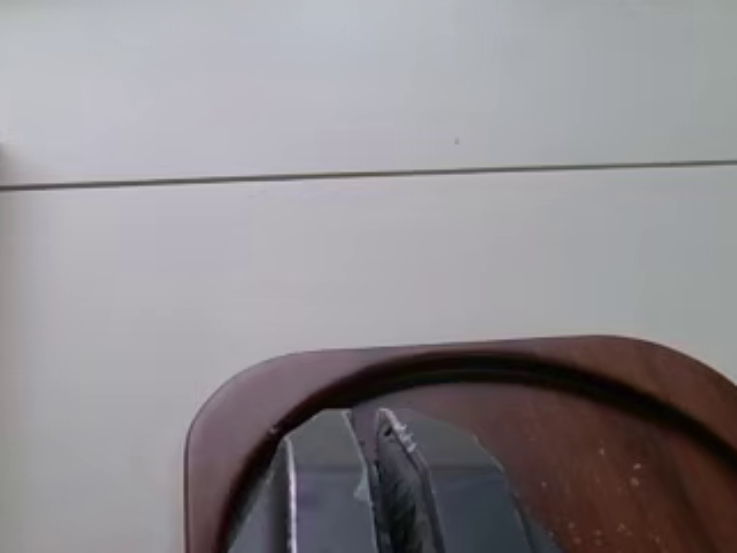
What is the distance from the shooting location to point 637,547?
0.133 meters

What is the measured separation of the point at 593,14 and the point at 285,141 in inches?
4.42

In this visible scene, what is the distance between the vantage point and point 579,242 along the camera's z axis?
208mm

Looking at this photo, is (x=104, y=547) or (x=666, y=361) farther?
(x=666, y=361)

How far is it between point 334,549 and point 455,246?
0.458ft

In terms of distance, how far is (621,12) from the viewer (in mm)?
289

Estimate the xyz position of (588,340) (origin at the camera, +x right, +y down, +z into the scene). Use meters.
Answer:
(0.037, 0.011, 0.161)

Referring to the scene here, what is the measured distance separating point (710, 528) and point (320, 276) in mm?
89

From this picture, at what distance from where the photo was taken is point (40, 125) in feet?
0.735

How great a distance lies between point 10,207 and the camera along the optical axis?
0.652ft

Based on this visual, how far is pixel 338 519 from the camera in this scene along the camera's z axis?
71 mm

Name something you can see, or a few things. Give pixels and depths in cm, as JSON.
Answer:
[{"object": "tray", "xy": [657, 501], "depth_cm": 14.0}]

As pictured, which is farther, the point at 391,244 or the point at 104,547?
the point at 391,244

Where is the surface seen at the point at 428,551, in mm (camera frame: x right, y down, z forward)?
(4, 21, 67)

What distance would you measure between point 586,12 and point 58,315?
18.8cm

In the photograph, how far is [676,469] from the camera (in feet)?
0.473

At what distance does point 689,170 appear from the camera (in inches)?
9.14

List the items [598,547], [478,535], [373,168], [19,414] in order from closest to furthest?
1. [478,535]
2. [598,547]
3. [19,414]
4. [373,168]
